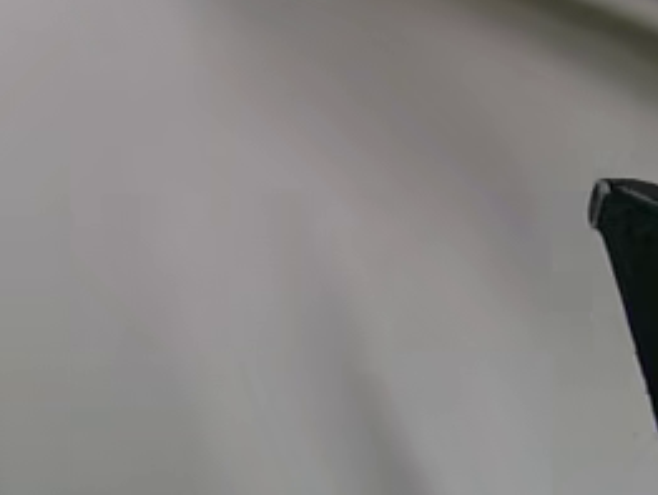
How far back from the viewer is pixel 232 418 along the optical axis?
0.193 m

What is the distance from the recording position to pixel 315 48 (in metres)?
0.257

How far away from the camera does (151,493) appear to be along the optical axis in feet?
0.610

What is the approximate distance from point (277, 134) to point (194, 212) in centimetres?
2.9

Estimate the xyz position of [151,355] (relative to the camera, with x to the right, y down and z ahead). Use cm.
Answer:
(-3.7, 2.2, 20.5)

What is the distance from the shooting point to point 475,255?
0.208m

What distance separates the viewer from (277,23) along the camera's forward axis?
265 mm

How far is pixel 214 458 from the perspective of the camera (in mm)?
189

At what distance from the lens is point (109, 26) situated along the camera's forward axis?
279 mm

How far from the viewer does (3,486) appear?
0.190 m

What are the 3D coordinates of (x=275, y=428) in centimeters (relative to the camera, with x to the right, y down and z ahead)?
(-1.1, 3.4, 19.1)

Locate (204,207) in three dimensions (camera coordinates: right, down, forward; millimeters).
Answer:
(-29, -10, 228)

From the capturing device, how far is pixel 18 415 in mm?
199

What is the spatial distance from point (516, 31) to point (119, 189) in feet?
0.346

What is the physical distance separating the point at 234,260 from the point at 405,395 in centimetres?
5.0
